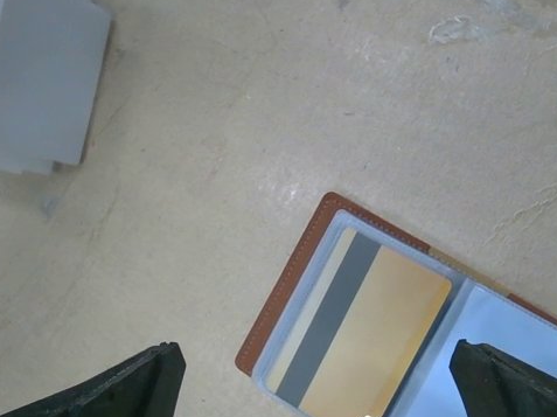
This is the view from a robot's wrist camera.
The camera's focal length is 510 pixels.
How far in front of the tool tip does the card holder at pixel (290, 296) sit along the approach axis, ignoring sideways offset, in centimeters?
7.8cm

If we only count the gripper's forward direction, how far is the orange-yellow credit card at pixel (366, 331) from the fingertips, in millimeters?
45mm

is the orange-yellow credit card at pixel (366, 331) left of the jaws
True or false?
false

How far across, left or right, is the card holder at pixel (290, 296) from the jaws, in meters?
0.017m left

